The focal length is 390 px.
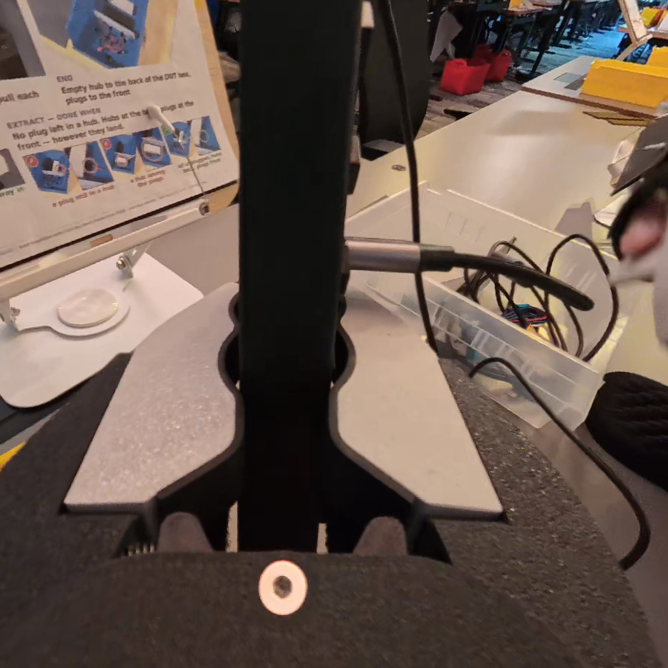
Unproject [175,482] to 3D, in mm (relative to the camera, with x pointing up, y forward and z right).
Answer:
(-24, 64, -27)

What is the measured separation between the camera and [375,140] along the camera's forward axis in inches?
48.78

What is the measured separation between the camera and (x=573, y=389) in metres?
0.368

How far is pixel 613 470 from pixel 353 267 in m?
0.407

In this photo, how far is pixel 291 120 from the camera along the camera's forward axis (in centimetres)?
6.9

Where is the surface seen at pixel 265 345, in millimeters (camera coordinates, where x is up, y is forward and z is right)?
(-2, 84, -15)

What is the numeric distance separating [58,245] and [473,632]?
329mm

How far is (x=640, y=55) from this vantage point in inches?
135.31

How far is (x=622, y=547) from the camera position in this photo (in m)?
0.356

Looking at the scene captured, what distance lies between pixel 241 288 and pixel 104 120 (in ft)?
0.994

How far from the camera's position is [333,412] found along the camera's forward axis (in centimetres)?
8.0

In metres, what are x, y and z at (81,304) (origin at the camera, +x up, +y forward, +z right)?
(0.034, 0.412, -0.288)

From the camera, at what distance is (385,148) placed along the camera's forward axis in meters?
1.176

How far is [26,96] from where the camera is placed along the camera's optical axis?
0.237 metres

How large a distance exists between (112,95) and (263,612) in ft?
1.188

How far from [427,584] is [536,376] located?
370 millimetres

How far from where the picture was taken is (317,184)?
74mm
